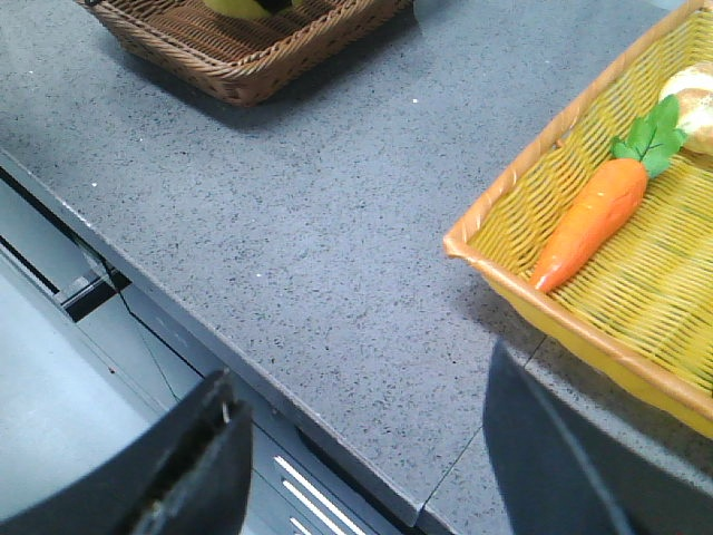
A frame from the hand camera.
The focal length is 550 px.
**Do you know how far the fingertips are from the yellow basket seen at <632, 314>?**
roughly 12.0 in

**does the tool need to go right to center on the orange toy carrot
(Y/N)**
Y

**Tell me whether the jaws would still fall short of the orange toy carrot once pushed 18 in along their axis. (Y/N)**
N

